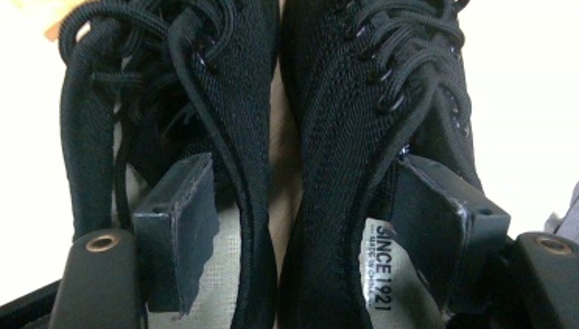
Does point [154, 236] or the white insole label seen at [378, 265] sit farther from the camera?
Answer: the white insole label seen at [378, 265]
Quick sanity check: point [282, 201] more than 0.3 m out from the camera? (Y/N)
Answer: N
